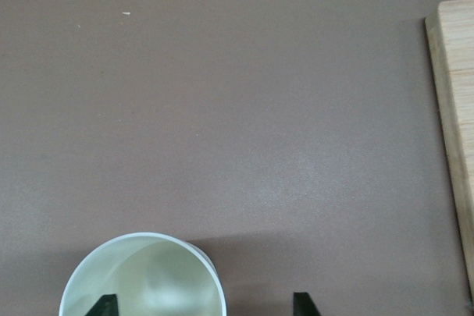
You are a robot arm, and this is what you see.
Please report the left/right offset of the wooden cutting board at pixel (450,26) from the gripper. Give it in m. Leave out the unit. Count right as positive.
+0.170
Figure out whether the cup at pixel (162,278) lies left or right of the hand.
left
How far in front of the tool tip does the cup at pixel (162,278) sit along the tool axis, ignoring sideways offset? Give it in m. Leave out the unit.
0.047
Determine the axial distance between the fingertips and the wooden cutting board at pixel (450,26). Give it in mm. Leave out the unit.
65
